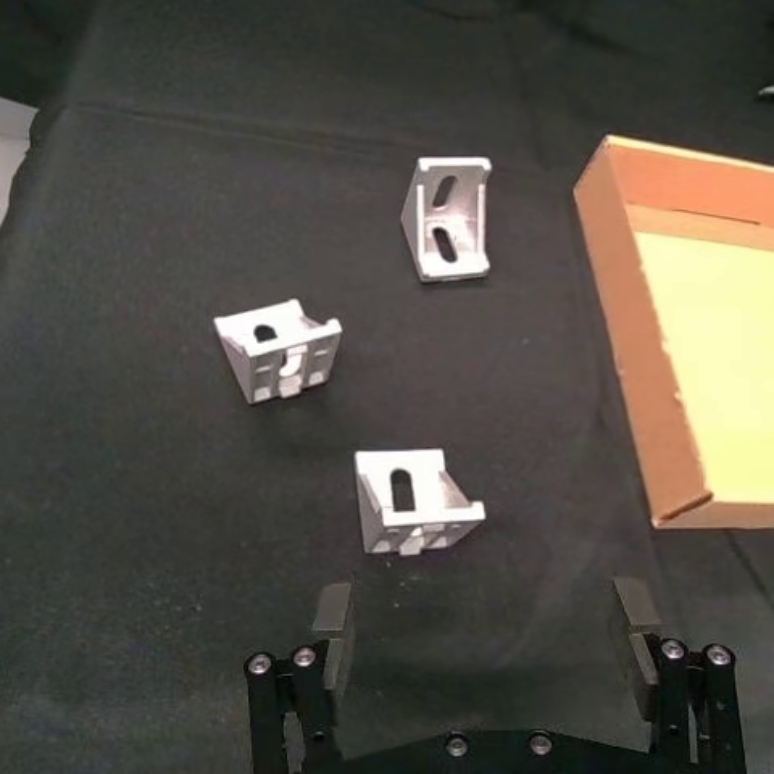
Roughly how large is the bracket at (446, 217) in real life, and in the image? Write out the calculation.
True span ~ 5.4 cm
Edge pixels: (445, 280), (447, 159)
Apparent span = sqrt((447 - 445)**2 + (280 - 159)**2) = 121 px
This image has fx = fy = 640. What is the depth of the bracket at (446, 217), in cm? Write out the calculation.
Distance from the camera = focal length * true span / apparent span = 640 * 5.4 / 121 = 28.6 cm
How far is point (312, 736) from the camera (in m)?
0.119
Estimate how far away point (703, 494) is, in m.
0.250
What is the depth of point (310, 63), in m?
0.351
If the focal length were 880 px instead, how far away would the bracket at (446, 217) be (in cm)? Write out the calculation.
Distance from the camera = focal length * true span / apparent span = 880 * 5.4 / 121 = 39.3 cm
